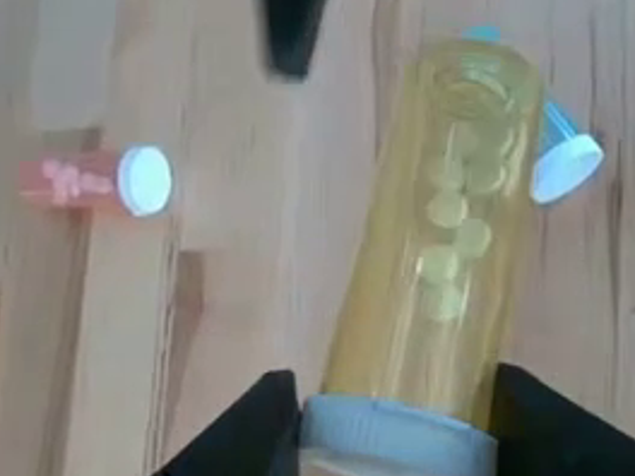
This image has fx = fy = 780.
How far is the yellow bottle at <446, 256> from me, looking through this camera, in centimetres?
About 9.7 cm

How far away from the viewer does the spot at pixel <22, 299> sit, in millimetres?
About 338 mm

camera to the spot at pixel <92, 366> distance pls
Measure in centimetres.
About 31.8 cm

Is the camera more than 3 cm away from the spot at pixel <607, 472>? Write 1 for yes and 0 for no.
1

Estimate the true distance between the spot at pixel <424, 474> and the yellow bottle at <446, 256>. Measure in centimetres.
About 2.7 cm

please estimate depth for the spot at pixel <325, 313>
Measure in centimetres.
About 28.8 cm

